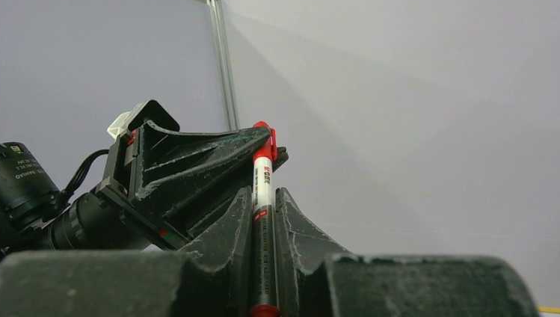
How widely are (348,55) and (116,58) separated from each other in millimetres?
550

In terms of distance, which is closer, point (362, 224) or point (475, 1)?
point (475, 1)

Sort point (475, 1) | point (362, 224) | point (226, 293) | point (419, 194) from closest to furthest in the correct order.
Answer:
1. point (226, 293)
2. point (475, 1)
3. point (419, 194)
4. point (362, 224)

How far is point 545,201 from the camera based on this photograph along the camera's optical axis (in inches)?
23.66

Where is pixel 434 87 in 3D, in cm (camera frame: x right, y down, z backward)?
(31.6, -14.7, -67.2)

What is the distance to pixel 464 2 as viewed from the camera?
0.616 meters

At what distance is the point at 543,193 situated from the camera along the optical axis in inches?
23.66

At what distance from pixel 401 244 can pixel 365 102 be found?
0.344 meters

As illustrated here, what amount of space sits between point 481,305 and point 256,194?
0.112 m

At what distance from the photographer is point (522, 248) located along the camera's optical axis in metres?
0.633

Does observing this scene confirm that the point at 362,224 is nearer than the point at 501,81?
No

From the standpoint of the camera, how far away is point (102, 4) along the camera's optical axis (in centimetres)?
73.6

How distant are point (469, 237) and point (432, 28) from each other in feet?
1.431

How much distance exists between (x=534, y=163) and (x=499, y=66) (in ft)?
0.615

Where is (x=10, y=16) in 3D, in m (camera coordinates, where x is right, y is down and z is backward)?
(-0.525, -0.276, -0.604)

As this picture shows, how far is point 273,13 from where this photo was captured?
867 millimetres

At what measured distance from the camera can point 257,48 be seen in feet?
3.010

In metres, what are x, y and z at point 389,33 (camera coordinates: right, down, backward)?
(0.235, -0.271, -0.703)

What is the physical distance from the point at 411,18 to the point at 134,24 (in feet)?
2.128

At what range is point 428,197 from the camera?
0.718 m

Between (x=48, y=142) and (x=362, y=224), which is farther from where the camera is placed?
(x=362, y=224)

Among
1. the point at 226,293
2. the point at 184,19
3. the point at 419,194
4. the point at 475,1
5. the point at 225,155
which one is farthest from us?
the point at 184,19

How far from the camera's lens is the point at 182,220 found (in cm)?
19.8
